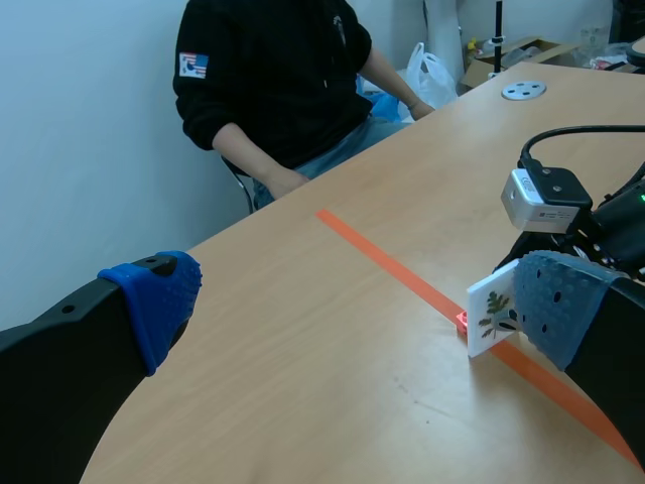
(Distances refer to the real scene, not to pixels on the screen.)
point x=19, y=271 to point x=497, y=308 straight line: 924 millimeters.
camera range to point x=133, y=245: 980 millimeters.
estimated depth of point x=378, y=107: 2017 millimeters.
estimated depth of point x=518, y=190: 265 millimeters.
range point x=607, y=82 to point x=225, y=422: 813 millimeters.
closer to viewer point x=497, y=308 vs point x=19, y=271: Point x=497, y=308.
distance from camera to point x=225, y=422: 390 millimeters.
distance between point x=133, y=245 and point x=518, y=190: 939 millimeters.
